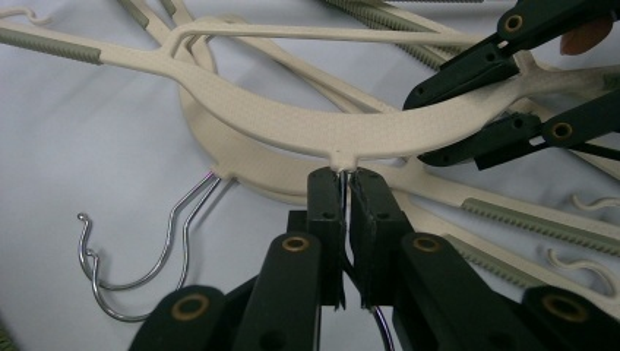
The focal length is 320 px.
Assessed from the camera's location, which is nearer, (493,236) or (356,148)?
(356,148)

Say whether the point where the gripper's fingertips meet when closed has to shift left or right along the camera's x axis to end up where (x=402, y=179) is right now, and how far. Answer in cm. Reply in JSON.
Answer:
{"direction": "right", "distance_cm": 3.3}

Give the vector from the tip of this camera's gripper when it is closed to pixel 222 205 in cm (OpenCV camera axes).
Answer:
(-5.3, 0.7, 4.4)

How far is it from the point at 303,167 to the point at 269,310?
0.105m

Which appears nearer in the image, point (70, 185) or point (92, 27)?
point (70, 185)

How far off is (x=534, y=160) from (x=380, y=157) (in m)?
0.104

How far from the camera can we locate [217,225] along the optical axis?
0.507 feet

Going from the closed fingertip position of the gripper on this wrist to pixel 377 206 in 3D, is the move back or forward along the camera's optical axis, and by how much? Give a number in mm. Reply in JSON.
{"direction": "back", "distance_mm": 39}

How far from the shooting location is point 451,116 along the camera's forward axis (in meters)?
0.099

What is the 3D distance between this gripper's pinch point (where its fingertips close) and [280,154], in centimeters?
5.2

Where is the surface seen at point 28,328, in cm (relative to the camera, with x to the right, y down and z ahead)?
(-13.0, 7.0, 14.6)

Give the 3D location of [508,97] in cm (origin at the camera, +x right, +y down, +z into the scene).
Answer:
(6.5, -2.6, 10.4)

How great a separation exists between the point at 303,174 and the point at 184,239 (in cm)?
6.5

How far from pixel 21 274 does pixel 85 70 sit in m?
0.119

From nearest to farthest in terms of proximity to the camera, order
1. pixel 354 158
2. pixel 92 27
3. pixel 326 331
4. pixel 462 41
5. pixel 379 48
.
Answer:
pixel 354 158, pixel 326 331, pixel 462 41, pixel 379 48, pixel 92 27

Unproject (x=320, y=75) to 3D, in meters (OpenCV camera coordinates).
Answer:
(0.006, -0.055, 0.174)

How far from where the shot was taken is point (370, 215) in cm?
7.2

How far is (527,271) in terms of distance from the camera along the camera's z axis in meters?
0.133

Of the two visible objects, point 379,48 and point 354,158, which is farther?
point 379,48

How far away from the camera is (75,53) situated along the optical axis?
11.4 centimetres

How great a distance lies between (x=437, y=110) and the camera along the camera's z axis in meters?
0.099

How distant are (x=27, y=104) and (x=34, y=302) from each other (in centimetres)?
11.6

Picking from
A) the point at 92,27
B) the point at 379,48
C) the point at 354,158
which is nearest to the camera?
the point at 354,158

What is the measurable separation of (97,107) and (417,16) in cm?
19.0

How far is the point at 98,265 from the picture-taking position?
153 millimetres

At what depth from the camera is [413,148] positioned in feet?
0.308

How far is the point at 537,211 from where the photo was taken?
0.135m
